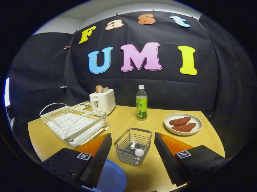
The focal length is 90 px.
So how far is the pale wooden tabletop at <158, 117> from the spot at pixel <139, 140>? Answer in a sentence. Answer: The distance of the pale wooden tabletop at <158, 117> from the spot at pixel <139, 140> is about 0.225 m.
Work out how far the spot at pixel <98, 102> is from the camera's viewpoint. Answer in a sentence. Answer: Looking through the camera, the spot at pixel <98, 102> is about 0.492 m away.
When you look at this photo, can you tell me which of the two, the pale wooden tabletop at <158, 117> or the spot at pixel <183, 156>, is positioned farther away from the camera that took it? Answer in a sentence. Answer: Given the pale wooden tabletop at <158, 117> and the spot at pixel <183, 156>, the farther one from the lens is the pale wooden tabletop at <158, 117>.
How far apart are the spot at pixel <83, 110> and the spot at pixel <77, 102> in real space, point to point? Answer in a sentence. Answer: A string stretched from the spot at pixel <83, 110> to the spot at pixel <77, 102> would measure 0.702 m.
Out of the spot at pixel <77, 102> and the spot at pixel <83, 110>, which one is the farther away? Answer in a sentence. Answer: Checking the spot at pixel <77, 102> against the spot at pixel <83, 110>, the farther from the camera turns out to be the spot at pixel <77, 102>.
